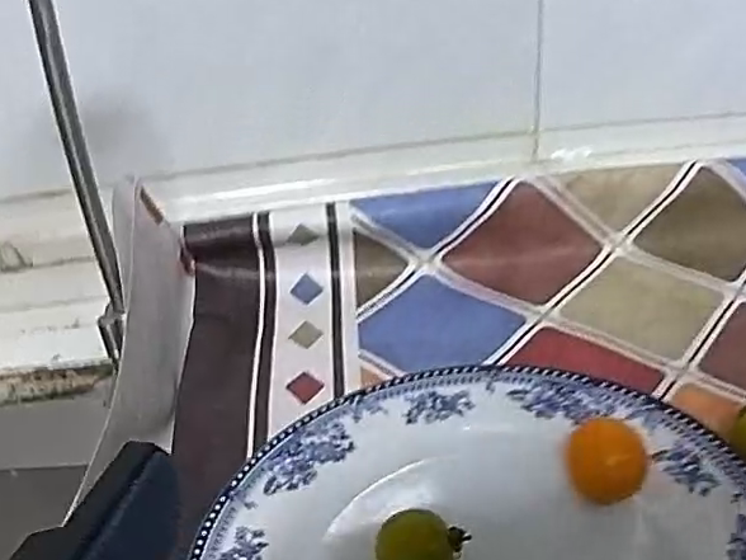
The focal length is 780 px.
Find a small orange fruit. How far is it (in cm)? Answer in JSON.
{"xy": [608, 457], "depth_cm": 28.3}
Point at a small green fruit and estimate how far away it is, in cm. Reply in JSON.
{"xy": [414, 544], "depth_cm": 25.1}
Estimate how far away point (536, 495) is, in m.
0.293
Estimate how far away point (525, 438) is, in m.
0.316
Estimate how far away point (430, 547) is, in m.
0.251
